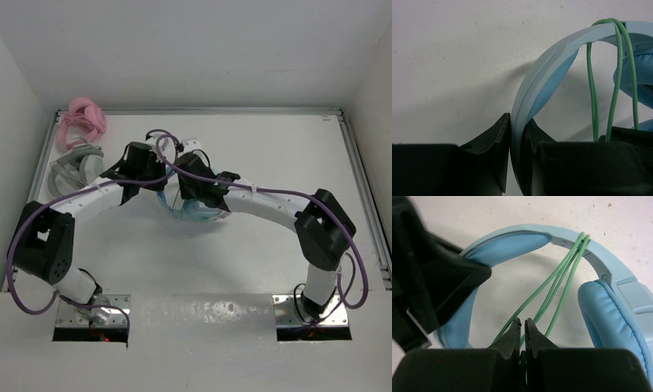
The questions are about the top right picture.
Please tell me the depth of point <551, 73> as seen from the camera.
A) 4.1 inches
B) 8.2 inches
A

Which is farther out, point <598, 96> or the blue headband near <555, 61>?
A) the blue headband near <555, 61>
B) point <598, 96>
B

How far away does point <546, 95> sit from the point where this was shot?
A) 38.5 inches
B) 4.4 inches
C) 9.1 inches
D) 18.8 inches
B

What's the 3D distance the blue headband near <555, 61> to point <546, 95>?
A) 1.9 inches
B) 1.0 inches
B

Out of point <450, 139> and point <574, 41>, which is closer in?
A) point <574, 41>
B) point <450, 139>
A

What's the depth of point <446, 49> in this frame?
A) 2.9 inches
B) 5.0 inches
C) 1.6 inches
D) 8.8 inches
D

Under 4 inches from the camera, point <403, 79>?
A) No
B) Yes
A

